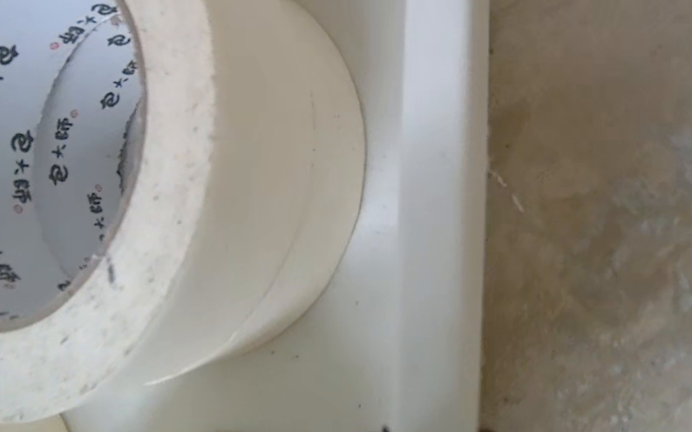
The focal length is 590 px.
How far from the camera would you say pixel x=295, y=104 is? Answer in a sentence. I'd estimate 13.6 centimeters.
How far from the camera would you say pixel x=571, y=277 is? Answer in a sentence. I'd estimate 15.5 centimeters.
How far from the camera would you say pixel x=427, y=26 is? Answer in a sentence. I'd estimate 7.5 centimeters.
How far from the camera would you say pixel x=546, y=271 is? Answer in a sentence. I'd estimate 15.8 centimeters.
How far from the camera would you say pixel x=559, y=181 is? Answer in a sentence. I'd estimate 15.6 centimeters.
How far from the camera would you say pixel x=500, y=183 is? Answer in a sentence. I'd estimate 16.4 centimeters.
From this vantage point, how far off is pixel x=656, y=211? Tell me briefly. 14.5 centimeters from the camera.
